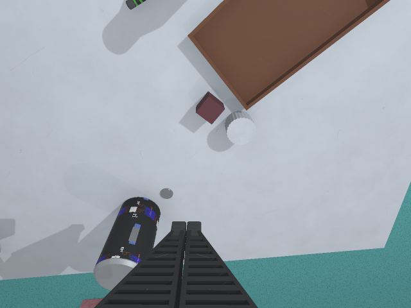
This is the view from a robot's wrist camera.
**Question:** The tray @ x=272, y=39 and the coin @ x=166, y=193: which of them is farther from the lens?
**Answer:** The coin.

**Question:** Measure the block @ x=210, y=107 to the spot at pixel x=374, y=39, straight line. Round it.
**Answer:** Approximately 8 in.

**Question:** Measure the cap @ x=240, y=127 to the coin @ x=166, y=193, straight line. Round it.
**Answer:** Approximately 7 in.

